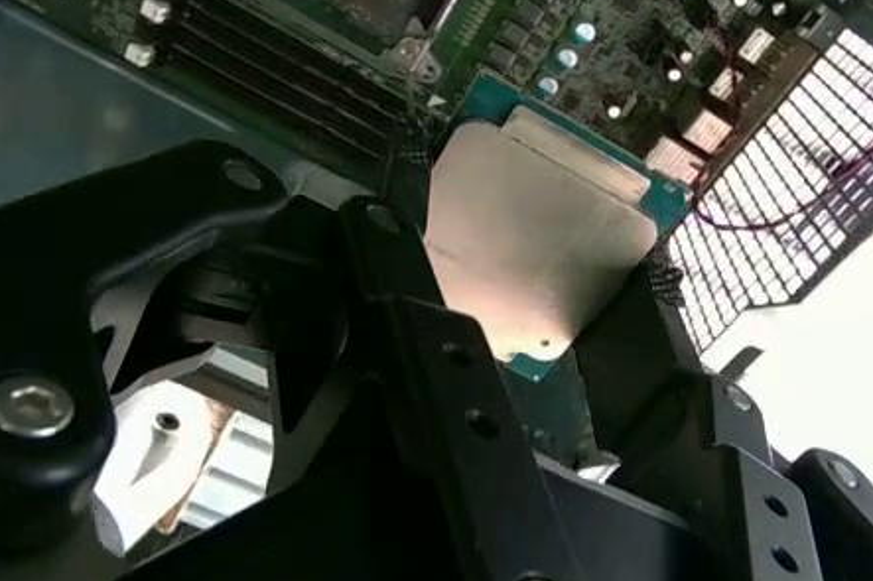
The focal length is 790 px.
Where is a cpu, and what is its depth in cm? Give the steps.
Pixel: (544, 241)
Opposite edges: (439, 158), (612, 299)
Size in pixels = √((612 − 439)² + (299 − 158)²) = 223 px
Physical size ≈ 4.3 cm
Depth = focal length × physical size ÷ size in pixels = 790 × 4.3 ÷ 223 = 15.2 cm
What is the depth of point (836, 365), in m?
0.43
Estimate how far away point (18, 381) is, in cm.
6.4
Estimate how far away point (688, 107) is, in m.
0.32
